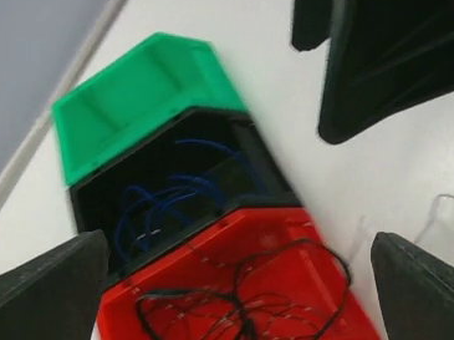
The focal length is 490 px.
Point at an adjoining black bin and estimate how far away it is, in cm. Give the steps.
Location: (184, 148)
Edge pixels: (77, 226), (266, 147)
Size in the image = √((266 − 77)² + (226 − 147)²) = 205 px
Actual size ≈ 17.9 cm
Distance from the camera = focal length × actual size ÷ size in the image = 490 × 17.9 ÷ 205 = 42.8 cm
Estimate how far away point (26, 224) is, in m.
0.564
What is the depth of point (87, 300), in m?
0.134
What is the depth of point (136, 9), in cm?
67.3
